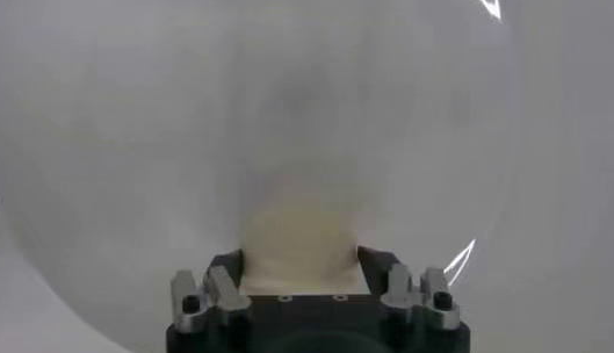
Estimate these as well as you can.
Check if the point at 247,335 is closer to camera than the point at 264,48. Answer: yes
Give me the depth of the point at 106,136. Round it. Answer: roughly 20cm
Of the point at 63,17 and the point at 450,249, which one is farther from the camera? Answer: the point at 450,249
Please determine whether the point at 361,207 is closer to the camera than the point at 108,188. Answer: no
